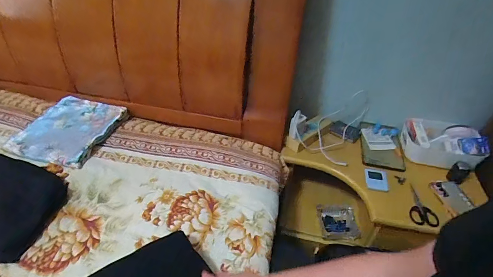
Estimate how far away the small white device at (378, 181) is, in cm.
78.5
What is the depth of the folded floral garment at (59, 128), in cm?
81.1
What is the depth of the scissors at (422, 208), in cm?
72.7
